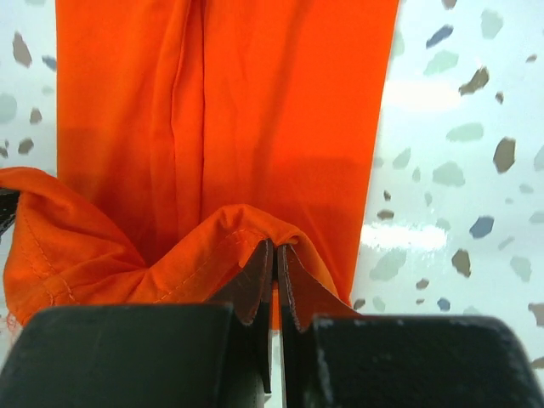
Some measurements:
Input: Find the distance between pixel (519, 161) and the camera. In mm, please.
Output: 199 millimeters
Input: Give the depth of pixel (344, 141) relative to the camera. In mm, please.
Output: 201 millimeters
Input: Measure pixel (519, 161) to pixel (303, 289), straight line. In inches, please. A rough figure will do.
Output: 7 inches
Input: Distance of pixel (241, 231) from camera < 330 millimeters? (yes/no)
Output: yes
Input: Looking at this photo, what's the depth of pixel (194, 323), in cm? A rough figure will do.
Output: 3 centimeters
